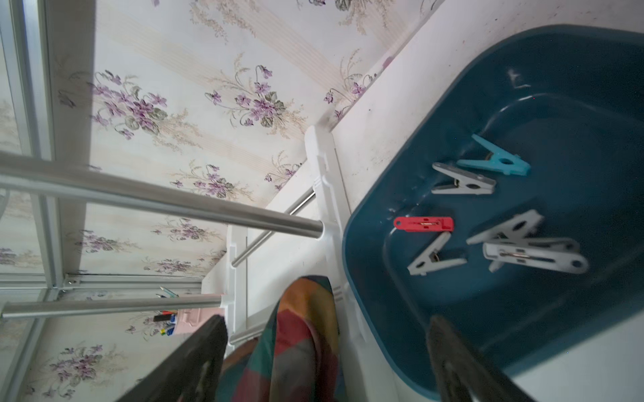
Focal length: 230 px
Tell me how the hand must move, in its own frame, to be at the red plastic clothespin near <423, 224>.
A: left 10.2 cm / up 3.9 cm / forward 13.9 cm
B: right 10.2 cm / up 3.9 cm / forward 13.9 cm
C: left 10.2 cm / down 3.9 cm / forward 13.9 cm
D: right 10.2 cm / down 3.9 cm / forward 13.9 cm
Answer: D
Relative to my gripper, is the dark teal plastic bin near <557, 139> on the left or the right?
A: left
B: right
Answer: B
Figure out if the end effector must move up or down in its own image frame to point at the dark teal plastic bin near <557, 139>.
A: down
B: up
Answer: B
